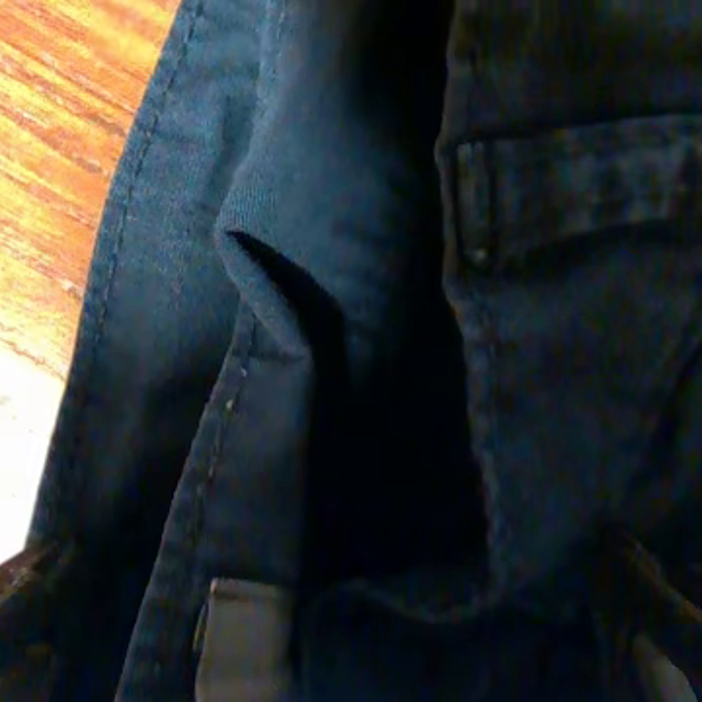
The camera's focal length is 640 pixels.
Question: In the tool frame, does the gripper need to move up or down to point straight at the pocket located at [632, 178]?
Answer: up

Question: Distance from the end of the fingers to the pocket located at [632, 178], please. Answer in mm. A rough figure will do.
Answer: 77mm

